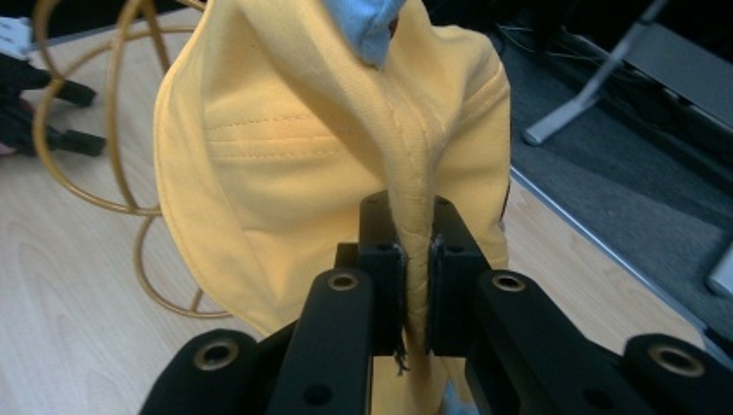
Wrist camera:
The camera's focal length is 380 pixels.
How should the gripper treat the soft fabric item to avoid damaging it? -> Hold it gently without tugging or tearing
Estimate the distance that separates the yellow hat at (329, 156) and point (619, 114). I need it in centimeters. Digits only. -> 192.3
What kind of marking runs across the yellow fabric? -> Lines of stitching run across the yellow fabric.
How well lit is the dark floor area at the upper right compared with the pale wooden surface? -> The floor area at the upper right is much dimmer than the pale wooden surface.
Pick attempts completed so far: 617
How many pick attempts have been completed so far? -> 617 pick attempts
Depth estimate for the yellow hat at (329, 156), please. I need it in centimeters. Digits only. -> 11.8
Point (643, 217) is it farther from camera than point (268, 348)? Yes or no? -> Yes.
